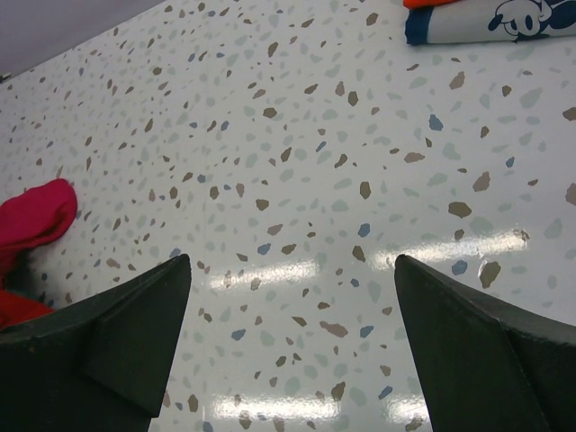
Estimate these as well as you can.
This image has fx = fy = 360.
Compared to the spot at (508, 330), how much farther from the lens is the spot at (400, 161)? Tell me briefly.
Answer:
31.2 cm, approximately.
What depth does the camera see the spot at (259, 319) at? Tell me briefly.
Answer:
40.3 cm, roughly.
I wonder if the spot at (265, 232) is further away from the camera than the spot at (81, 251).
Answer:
No.
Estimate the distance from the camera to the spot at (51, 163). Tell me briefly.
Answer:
64.2 cm.
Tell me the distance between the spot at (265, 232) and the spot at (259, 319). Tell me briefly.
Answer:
About 10.1 cm, straight-line.
